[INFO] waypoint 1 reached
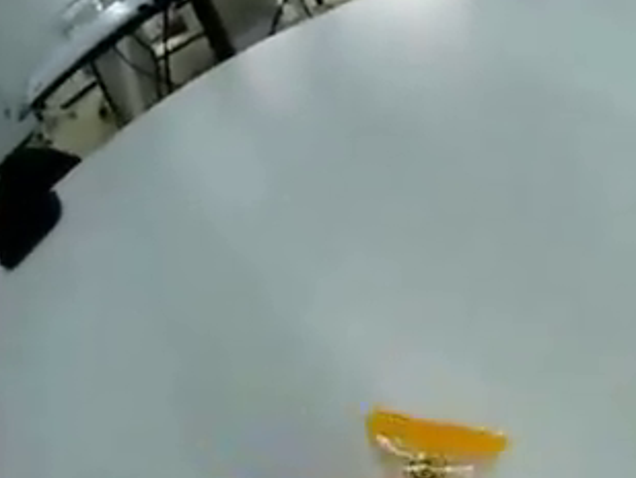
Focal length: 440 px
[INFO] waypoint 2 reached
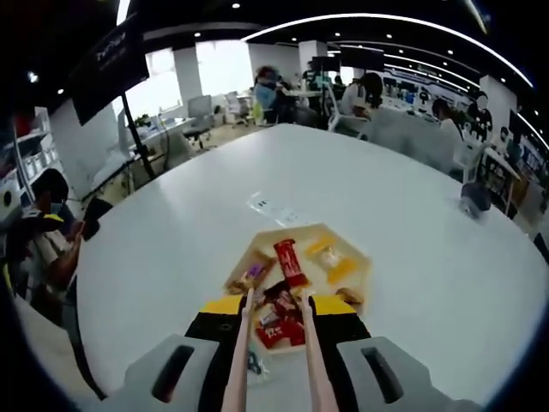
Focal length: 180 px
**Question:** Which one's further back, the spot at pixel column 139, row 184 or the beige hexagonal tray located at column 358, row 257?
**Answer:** The spot at pixel column 139, row 184.

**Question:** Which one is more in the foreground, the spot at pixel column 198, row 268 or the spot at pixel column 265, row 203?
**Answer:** The spot at pixel column 198, row 268.

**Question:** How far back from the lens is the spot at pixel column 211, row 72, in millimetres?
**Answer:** 3495 millimeters.

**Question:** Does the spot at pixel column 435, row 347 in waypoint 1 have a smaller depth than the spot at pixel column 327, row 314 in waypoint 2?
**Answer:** No.

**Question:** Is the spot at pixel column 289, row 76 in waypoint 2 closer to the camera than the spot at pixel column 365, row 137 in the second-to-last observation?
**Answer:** No.

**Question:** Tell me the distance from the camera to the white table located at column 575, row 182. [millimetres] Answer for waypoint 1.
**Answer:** 215 millimeters.

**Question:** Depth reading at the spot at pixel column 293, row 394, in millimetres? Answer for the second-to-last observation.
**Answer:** 190 millimeters.

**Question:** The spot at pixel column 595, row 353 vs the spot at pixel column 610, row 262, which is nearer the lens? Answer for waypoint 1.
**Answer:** The spot at pixel column 595, row 353.

